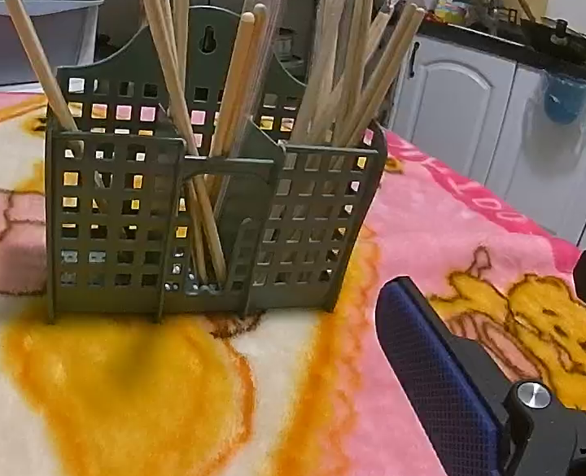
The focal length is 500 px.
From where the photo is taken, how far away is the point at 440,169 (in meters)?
0.616

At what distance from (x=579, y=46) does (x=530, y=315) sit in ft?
4.676

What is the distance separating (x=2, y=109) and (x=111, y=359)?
408 mm

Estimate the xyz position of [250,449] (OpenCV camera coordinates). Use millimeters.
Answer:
(-14, 93, 207)

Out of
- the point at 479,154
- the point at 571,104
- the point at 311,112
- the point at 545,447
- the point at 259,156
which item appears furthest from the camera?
the point at 479,154

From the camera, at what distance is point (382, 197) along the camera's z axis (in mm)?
500

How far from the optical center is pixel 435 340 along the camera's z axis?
0.099 metres

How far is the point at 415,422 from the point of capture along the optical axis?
0.243 meters

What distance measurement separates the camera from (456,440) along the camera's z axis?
8.5cm

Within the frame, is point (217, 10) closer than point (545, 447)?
No

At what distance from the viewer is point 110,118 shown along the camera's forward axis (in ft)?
0.872

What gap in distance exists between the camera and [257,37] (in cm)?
17.6

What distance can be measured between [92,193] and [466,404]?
0.189 m

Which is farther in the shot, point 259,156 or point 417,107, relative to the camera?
point 417,107

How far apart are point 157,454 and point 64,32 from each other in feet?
2.512

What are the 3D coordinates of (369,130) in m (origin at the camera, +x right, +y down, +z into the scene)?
(0.045, -0.059, 0.280)

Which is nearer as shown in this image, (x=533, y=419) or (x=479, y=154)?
(x=533, y=419)

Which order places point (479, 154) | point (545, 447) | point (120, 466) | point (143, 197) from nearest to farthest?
point (545, 447) → point (120, 466) → point (143, 197) → point (479, 154)

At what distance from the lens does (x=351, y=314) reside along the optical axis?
12.40 inches

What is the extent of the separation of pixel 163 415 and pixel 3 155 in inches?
12.20

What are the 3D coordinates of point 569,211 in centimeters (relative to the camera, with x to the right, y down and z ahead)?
(96.4, -4.5, 154.6)

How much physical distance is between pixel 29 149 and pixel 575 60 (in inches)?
63.12

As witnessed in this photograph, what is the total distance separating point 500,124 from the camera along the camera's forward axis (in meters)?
1.599
